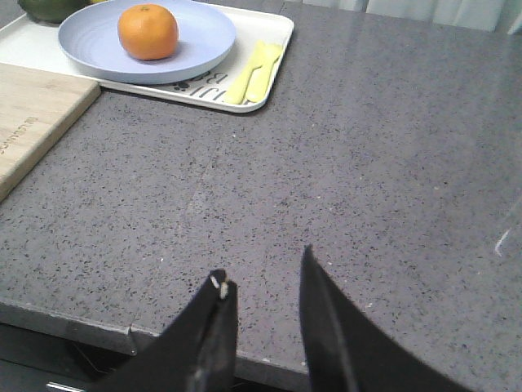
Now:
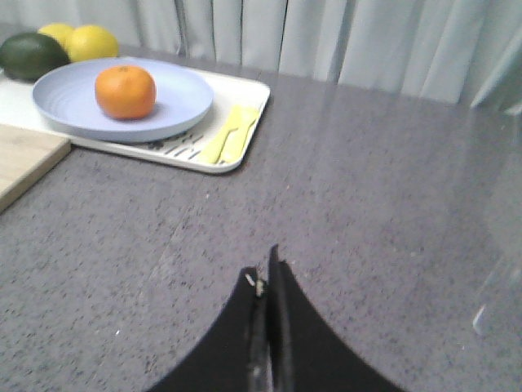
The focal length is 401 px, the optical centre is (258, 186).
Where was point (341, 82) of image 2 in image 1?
[369, 11]
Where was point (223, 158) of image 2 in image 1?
[247, 97]
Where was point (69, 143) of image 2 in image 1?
[99, 86]
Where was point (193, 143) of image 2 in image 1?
[218, 83]
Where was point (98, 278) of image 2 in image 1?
[139, 213]
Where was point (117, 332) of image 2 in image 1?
[162, 259]
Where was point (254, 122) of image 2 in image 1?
[278, 59]
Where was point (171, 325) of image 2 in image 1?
[209, 253]
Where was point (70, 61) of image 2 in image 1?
[92, 2]
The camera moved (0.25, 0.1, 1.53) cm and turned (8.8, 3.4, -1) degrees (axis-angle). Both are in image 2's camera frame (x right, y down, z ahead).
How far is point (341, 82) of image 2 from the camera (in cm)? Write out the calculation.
Same point in image 1: (369, 11)
Lens distortion: small
Corrected for the turn = (369, 11) rotated by (-8.8, -3.4, 1) degrees = (341, 84)
Shift in y = 84 − 82 = 2 px, too small to triangulate
Depth ≈ 73.0 cm
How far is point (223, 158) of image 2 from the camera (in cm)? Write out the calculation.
Same point in image 1: (247, 97)
Lens distortion: small
Corrected for the turn = (247, 97) rotated by (-8.8, -3.4, 1) degrees = (225, 159)
Shift in x = 225 − 223 = 2 px, too small to triangulate
Depth ≈ 48.3 cm
